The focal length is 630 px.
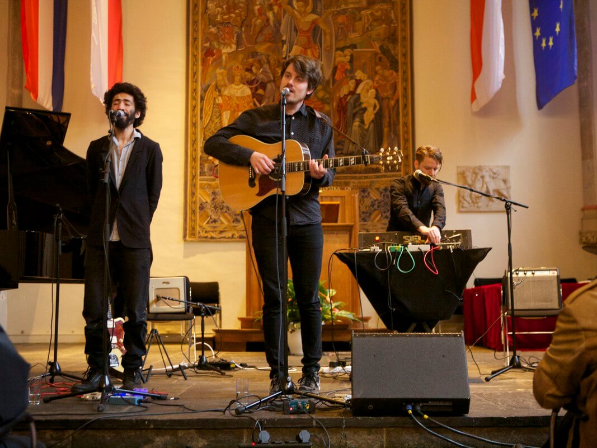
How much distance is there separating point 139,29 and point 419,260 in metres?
6.96

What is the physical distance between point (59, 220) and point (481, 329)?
5561 millimetres

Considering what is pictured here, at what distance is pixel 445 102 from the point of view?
9394 millimetres

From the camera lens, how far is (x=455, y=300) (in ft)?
14.6

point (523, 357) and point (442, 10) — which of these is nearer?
point (523, 357)

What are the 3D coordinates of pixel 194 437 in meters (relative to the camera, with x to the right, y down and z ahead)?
(-0.52, 1.07, 3.14)

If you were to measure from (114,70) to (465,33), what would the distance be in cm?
524

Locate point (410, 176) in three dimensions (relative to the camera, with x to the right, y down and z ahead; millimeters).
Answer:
(1004, -429, 5631)

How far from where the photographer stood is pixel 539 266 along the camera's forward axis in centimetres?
916

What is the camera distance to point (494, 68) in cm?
876

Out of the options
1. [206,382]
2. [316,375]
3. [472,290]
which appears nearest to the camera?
[316,375]

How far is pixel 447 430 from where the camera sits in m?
3.10

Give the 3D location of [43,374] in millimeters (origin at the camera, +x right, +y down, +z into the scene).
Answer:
(-1953, 1157, 4821)

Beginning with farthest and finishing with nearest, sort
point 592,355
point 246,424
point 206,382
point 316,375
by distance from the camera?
point 206,382 → point 316,375 → point 246,424 → point 592,355

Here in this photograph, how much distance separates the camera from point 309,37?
957 cm

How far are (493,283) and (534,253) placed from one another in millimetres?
828

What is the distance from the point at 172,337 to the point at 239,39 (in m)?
4.59

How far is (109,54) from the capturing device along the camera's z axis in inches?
355

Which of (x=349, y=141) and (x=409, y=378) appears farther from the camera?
(x=349, y=141)

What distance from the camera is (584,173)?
911 cm

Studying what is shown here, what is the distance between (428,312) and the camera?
4.45 m

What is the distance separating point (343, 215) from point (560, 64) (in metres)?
3.67

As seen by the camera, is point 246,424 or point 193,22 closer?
point 246,424
